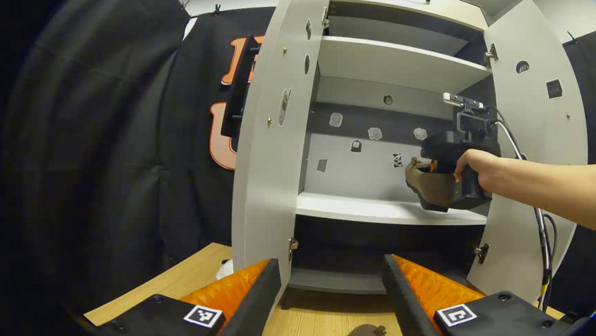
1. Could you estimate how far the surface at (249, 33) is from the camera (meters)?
approximately 0.89 meters
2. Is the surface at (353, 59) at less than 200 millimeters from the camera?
nope
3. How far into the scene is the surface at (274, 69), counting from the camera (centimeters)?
approximately 21 centimeters
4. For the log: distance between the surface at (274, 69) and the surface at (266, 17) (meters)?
approximately 1.01 meters
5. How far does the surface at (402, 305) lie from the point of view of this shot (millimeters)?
approximately 85 millimeters
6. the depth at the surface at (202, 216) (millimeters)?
approximately 966 millimeters
